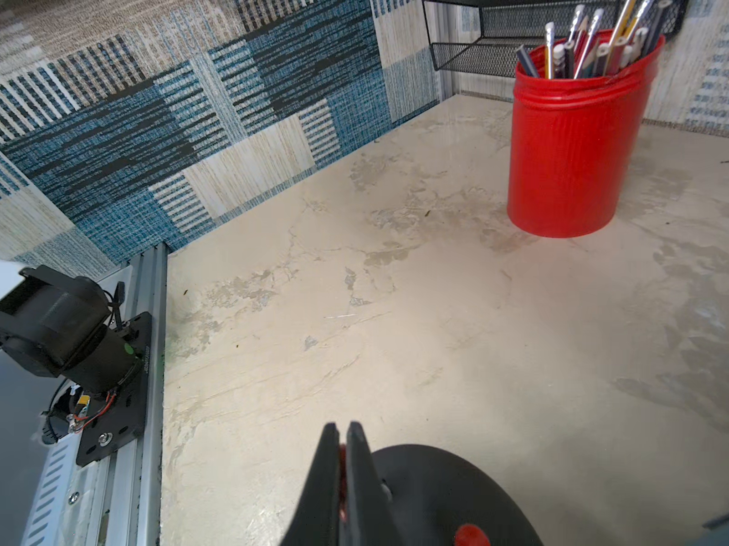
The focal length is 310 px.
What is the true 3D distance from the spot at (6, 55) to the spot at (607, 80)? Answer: 0.732 m
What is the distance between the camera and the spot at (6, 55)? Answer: 0.403 m
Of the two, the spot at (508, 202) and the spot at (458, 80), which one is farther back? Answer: The spot at (458, 80)
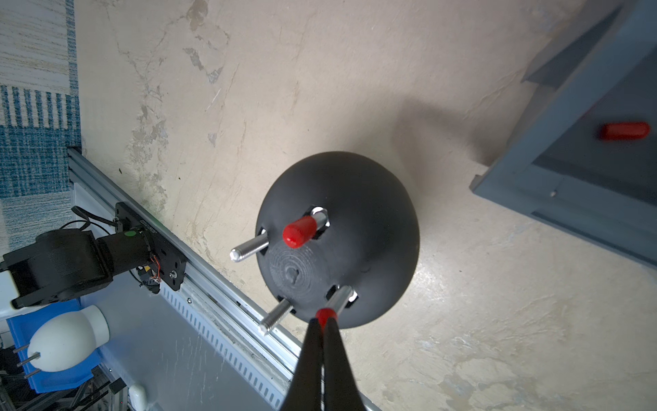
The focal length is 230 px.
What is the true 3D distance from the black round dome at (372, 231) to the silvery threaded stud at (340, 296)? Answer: 0.035 m
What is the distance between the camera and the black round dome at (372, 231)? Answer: 0.123 m
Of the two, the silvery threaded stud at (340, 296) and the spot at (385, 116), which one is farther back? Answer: The spot at (385, 116)
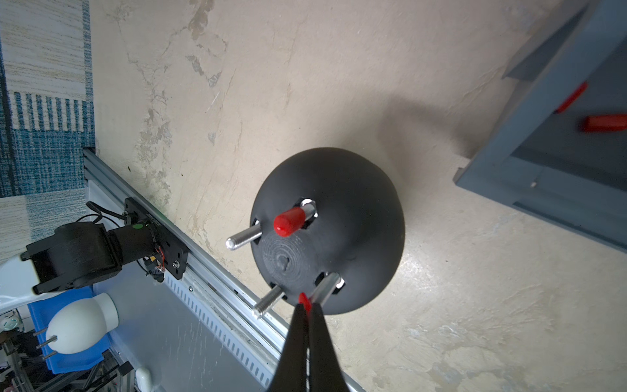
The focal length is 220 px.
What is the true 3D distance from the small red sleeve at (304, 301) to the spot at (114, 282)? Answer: 0.729 m
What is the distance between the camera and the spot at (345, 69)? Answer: 0.211 m
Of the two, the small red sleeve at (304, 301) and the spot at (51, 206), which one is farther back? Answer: The spot at (51, 206)
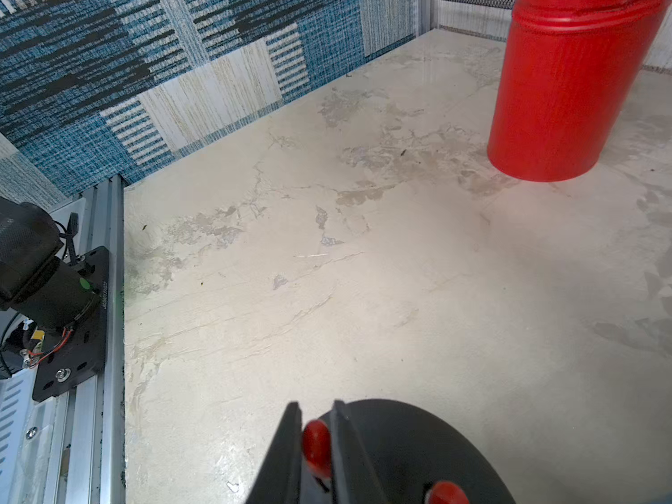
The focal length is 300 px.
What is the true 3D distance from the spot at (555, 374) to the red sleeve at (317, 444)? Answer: 0.215 m
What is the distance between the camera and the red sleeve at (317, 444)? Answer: 0.083 m
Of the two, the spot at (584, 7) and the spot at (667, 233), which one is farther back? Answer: The spot at (667, 233)
